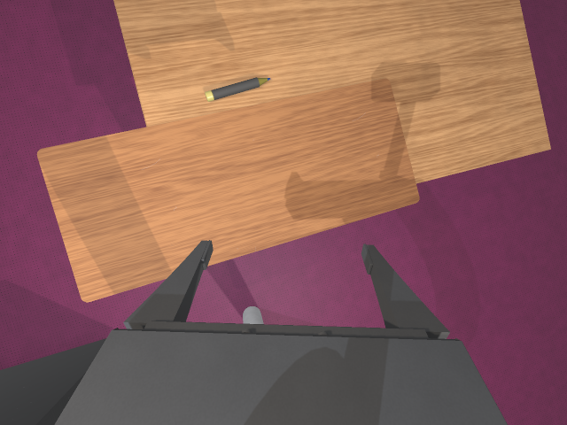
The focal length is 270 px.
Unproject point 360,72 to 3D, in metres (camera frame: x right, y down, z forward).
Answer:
(0.134, -0.245, 0.471)

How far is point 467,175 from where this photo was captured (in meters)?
1.554

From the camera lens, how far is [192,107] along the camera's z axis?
420mm

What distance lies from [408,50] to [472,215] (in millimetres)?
1410

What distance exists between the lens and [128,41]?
40.5 cm

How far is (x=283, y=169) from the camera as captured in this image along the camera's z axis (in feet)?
1.454

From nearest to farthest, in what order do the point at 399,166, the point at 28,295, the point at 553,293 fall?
1. the point at 399,166
2. the point at 28,295
3. the point at 553,293

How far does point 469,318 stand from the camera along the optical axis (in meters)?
1.546

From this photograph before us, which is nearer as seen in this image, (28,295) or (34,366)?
(34,366)

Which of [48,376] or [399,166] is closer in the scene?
[399,166]

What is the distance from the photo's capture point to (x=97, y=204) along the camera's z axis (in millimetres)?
394

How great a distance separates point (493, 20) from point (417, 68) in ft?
0.648

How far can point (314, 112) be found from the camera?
454 mm

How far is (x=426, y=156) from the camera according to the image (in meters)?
0.492

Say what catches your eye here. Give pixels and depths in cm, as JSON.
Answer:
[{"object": "marker", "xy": [235, 88], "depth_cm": 41.8}]

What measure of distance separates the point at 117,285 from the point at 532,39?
2.456 metres

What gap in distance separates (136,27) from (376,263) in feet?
1.582

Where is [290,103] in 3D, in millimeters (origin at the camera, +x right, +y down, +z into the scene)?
(11, -181, 446)
